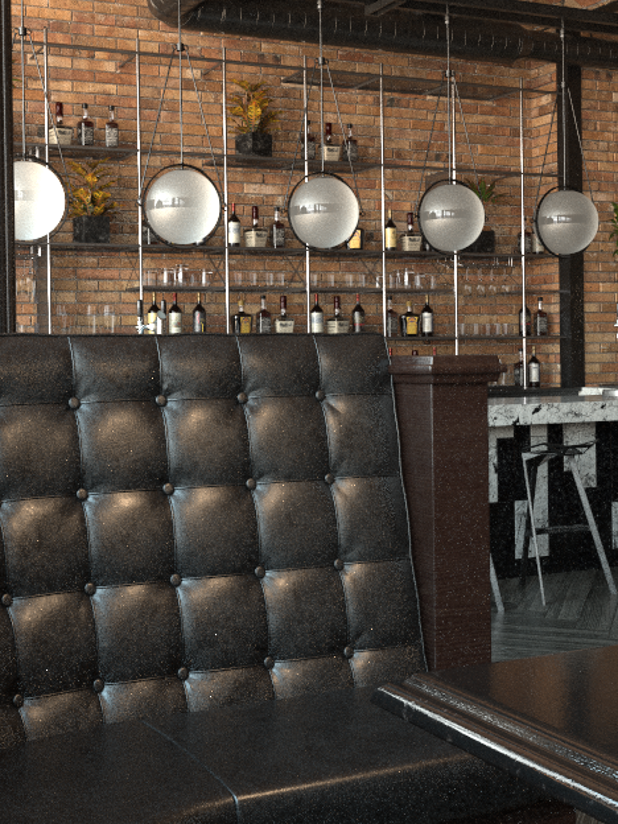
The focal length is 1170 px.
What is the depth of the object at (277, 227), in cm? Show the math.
Endpoints: (277, 206), (277, 249)
Real size ≈ 27.7 cm
Apparent size = 249 - 206 = 43 px
Depth = focal length · real size / apparent size = 1170 · 27.7 / 43 = 753.7 cm
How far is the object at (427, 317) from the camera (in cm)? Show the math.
Endpoints: (429, 296), (429, 337)
Real size ≈ 28.0 cm
Apparent size = 337 - 296 = 41 px
Depth = focal length · real size / apparent size = 1170 · 28.0 / 41 = 799.0 cm
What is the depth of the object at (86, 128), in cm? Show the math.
Endpoints: (85, 103), (85, 147)
Real size ≈ 26.5 cm
Apparent size = 147 - 103 = 44 px
Depth = focal length · real size / apparent size = 1170 · 26.5 / 44 = 704.7 cm
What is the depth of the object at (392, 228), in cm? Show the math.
Endpoints: (390, 211), (391, 251)
Real size ≈ 27.0 cm
Apparent size = √((391 - 390)² + (251 - 211)²) = 40 px
Depth = focal length · real size / apparent size = 1170 · 27.0 / 40 = 789.8 cm
